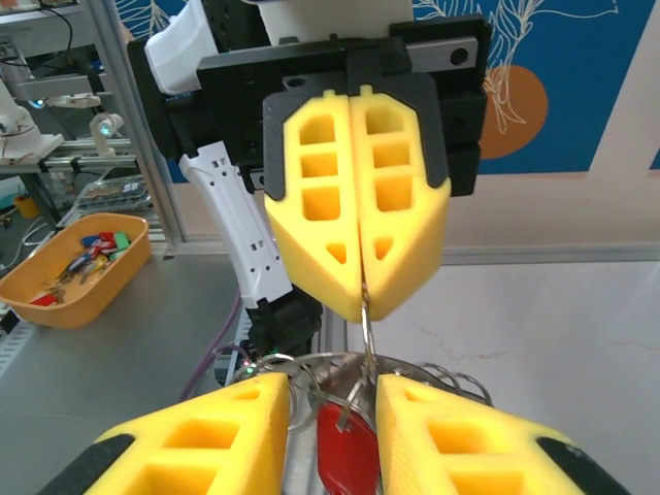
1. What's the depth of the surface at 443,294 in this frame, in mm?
685 mm
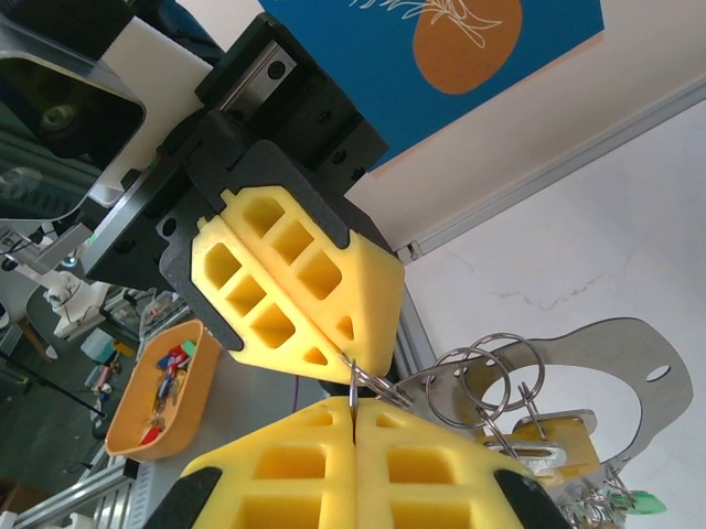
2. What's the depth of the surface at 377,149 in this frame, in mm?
171 mm
